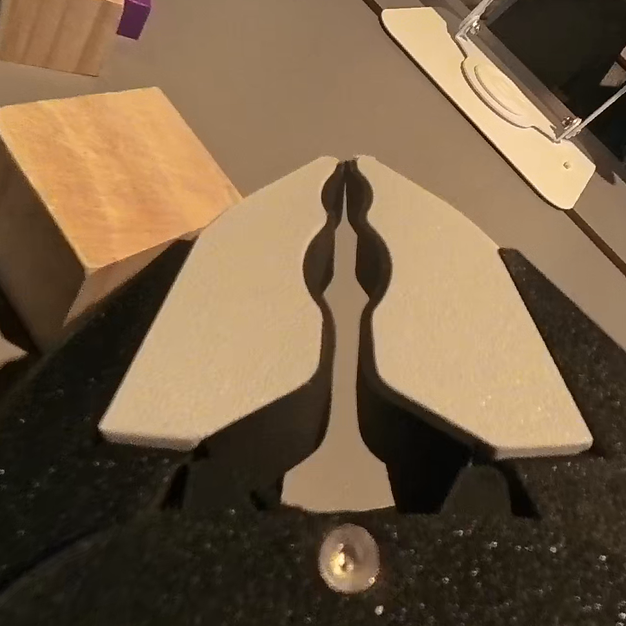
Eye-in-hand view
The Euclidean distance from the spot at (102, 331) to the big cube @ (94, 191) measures 63 mm.
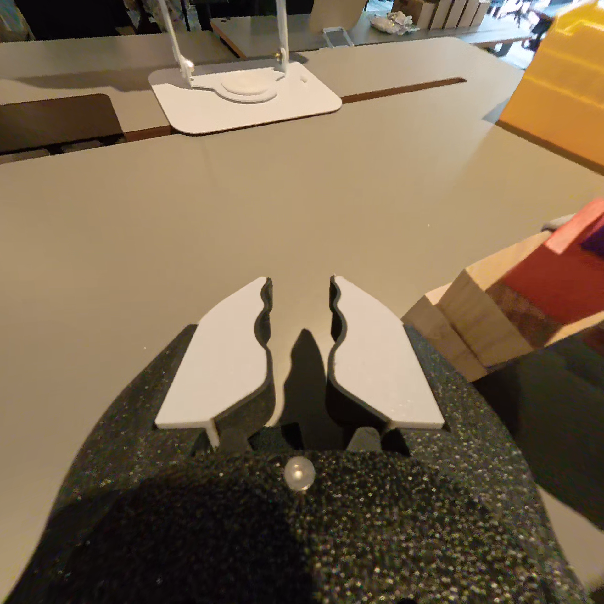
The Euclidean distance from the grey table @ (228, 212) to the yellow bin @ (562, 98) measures 429 mm.
